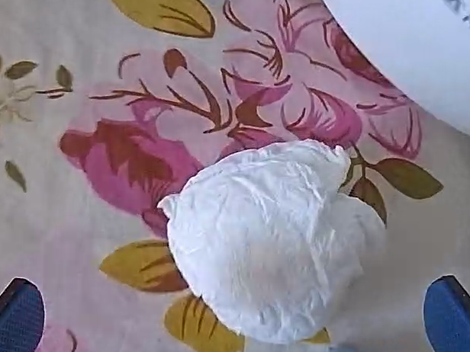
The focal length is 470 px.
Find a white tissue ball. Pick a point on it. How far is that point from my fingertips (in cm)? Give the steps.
Where the fingertips would meet: at (240, 283), depth ≈ 12.9 cm
White tissue ball: at (268, 242), depth ≈ 13.6 cm
Ahead = object depth - fingertip depth = 13.6 - 12.9 = 0.7 cm
Right of the fingertips ≈ 0.8 cm
Down from the fingertips ≈ -1.1 cm
Straight-line distance = √(ahead² + right² + down²) = √(0.7² + 0.8² + (-1.1)²) = 1.5 cm
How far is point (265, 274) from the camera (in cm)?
13.6
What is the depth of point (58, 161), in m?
0.171
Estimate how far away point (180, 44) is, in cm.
18.4
